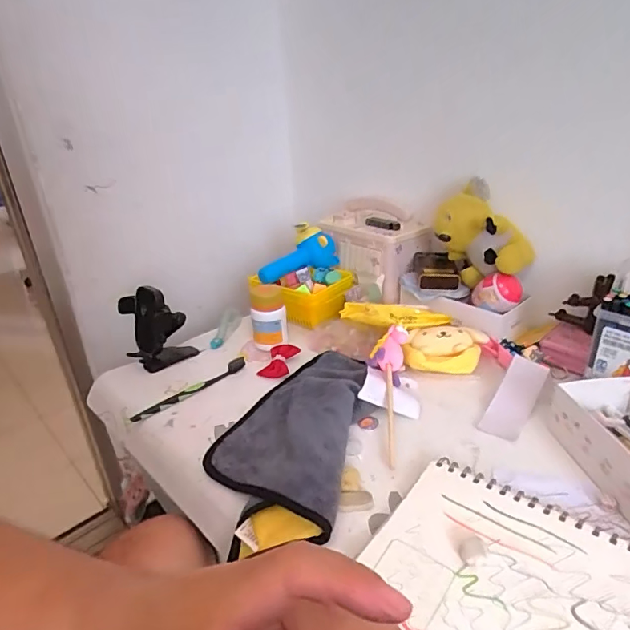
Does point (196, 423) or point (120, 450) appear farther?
point (120, 450)

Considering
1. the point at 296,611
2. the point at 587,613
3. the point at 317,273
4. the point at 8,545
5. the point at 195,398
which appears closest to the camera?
the point at 296,611

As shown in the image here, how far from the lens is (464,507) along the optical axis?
416mm

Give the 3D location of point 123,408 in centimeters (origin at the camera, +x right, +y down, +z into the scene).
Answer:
(-25.1, 12.3, 60.7)

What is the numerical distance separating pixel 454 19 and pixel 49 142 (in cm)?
62.2

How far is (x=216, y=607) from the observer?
0.160 metres

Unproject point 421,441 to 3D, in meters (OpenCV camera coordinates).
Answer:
(0.116, 0.138, 0.505)

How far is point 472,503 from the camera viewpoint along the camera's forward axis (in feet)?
1.374

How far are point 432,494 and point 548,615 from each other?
0.127 metres

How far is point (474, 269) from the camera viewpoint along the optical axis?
2.234ft

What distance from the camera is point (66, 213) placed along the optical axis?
82.2 cm

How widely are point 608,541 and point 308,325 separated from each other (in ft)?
1.517

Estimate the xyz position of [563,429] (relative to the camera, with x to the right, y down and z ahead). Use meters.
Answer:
(0.259, 0.119, 0.481)

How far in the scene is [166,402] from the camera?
0.594 metres

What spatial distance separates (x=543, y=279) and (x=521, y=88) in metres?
0.310

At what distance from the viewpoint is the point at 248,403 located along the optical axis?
0.586 m

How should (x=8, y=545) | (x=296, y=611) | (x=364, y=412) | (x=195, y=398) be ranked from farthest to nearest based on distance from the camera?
1. (x=195, y=398)
2. (x=364, y=412)
3. (x=8, y=545)
4. (x=296, y=611)

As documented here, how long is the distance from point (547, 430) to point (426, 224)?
1.278ft

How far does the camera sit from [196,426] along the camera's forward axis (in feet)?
1.819

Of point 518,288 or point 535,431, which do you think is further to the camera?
point 518,288

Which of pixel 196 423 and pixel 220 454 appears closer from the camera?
pixel 220 454

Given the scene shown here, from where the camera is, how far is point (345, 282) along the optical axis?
73.9 centimetres

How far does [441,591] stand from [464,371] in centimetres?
30.4
